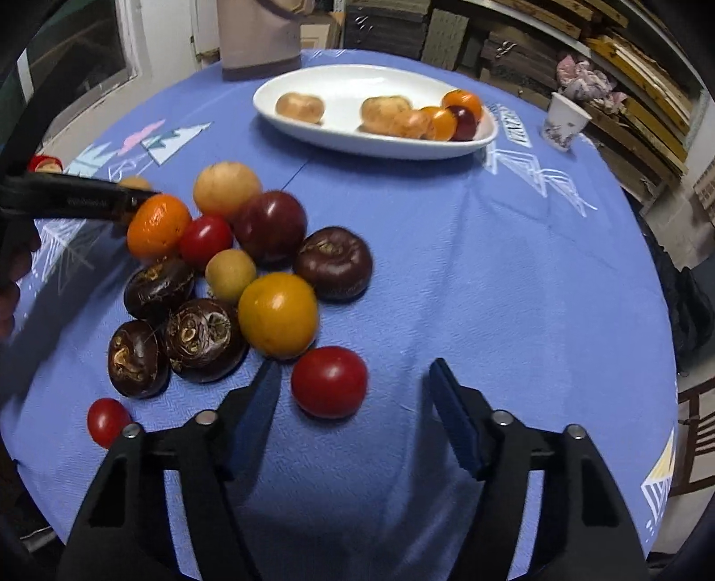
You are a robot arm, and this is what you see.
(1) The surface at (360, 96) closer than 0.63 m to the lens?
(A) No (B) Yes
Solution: B
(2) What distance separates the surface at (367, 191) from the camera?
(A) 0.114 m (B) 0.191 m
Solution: B
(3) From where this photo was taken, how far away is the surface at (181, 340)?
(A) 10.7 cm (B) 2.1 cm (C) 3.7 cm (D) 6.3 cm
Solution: A
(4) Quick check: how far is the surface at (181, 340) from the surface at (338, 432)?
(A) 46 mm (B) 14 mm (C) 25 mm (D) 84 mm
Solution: D
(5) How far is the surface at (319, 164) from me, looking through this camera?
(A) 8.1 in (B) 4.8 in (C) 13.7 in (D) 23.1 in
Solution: A
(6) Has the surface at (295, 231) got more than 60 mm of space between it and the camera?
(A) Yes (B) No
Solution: A
